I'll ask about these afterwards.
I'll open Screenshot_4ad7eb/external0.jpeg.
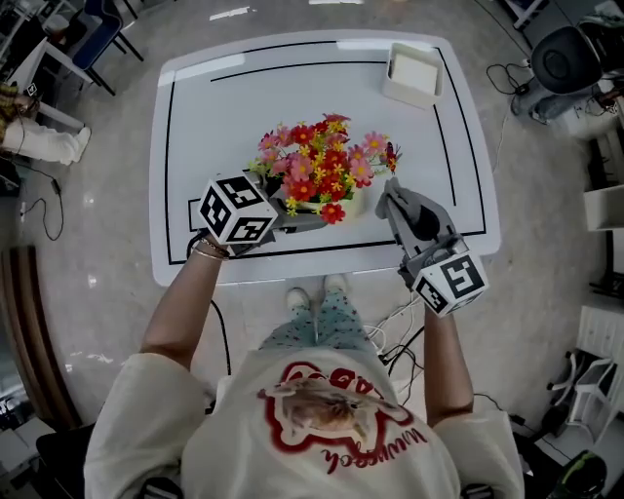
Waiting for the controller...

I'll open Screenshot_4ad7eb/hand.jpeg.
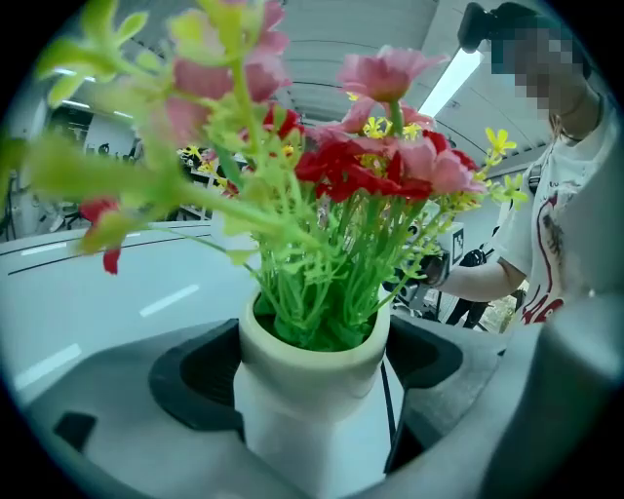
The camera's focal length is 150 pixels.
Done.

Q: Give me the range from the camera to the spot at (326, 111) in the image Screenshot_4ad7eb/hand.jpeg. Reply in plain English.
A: The camera is 2.32 m from the spot at (326, 111) in the image Screenshot_4ad7eb/hand.jpeg.
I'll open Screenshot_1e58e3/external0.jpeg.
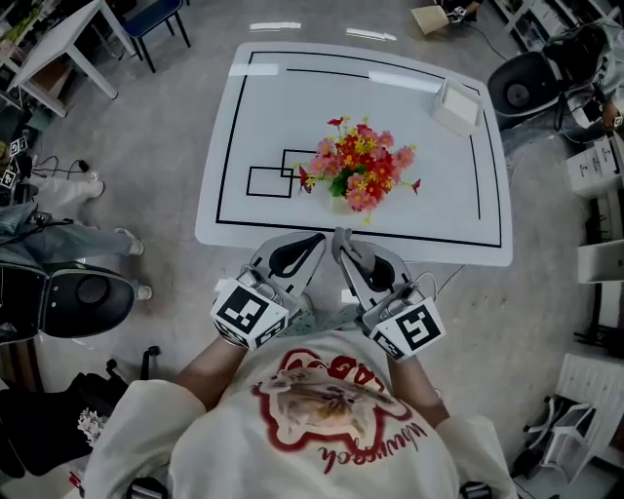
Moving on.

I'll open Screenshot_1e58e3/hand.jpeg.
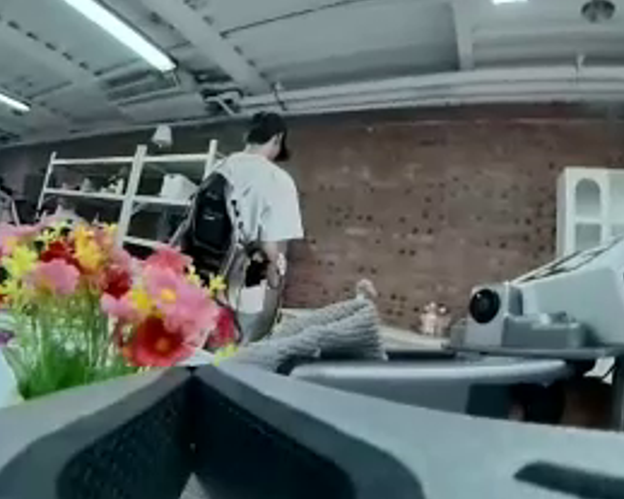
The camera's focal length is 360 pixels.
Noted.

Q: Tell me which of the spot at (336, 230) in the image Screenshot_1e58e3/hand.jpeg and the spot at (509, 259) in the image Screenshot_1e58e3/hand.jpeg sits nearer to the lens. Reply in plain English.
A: The spot at (509, 259) in the image Screenshot_1e58e3/hand.jpeg sits closer.
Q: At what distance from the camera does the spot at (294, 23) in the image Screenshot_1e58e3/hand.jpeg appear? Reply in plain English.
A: It's about 2.69 m away.
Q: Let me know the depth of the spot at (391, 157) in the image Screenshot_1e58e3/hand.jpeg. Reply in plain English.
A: About 3.27 m from the camera.
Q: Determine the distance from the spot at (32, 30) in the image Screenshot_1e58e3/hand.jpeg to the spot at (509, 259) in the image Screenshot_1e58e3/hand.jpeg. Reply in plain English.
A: Around 5.00 m, point to point.
